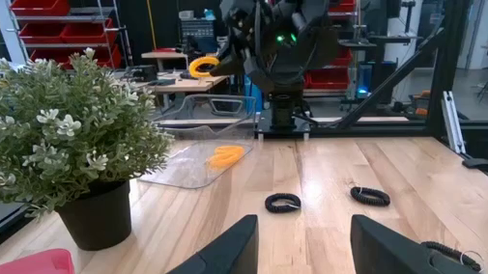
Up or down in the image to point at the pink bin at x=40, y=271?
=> down
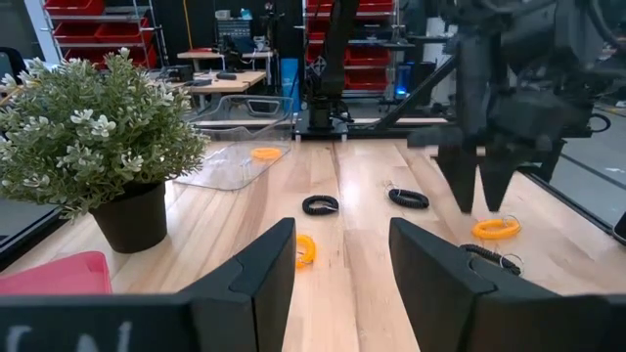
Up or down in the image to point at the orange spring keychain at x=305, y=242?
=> down
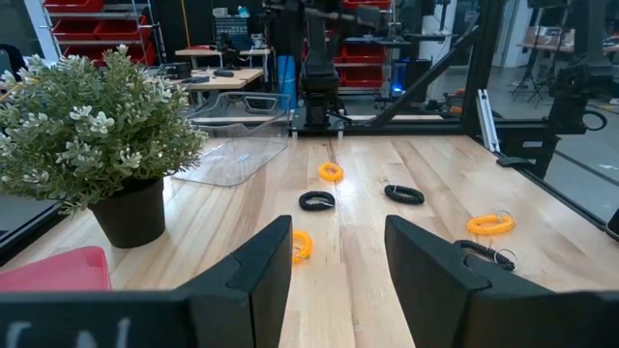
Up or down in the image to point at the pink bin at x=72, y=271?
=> down
